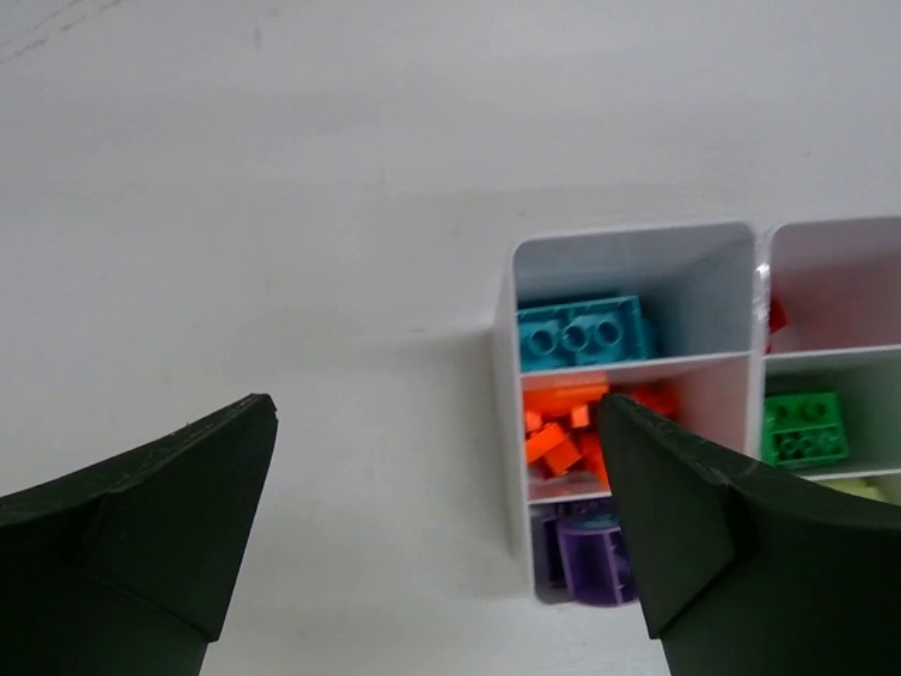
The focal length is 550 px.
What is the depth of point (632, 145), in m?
0.354
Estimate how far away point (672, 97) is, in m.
0.361
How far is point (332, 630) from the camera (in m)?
0.299
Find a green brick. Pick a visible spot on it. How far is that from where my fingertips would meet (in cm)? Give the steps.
Where the fingertips would meet: at (432, 406), depth ≈ 14.9 cm
Green brick: at (803, 423), depth ≈ 26.1 cm
Forward = object depth − fingertip depth = 26.1 − 14.9 = 11.2 cm
Right of the fingertips ≈ 17.3 cm
Down from the fingertips ≈ 2.1 cm
Straight-line distance = √(forward² + right² + down²) = √(11.2² + 17.3² + 2.1²) = 20.7 cm
